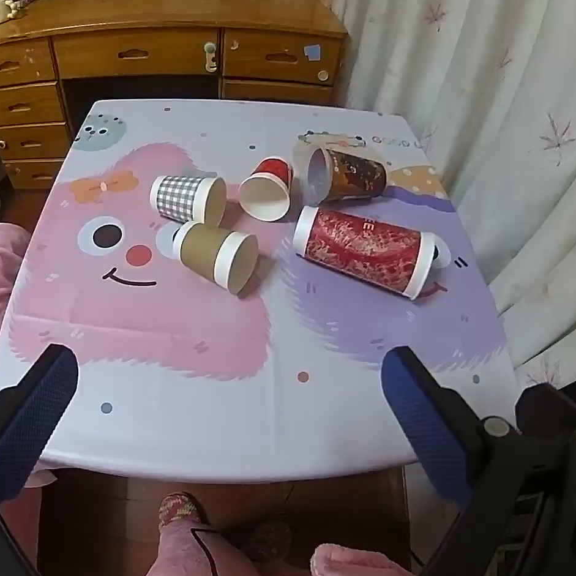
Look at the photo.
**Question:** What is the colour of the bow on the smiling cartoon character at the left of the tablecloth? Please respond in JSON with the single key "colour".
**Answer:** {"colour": "orange"}

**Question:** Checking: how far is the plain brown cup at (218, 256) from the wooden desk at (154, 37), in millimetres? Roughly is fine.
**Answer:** Approx. 1054 mm.

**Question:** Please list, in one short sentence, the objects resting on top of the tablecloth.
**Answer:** There is a grey checked cup, a brown cup, a small red cup, a dark patterned cup and a large red patterned cup.

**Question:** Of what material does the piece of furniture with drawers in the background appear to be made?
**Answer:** Varnished wood

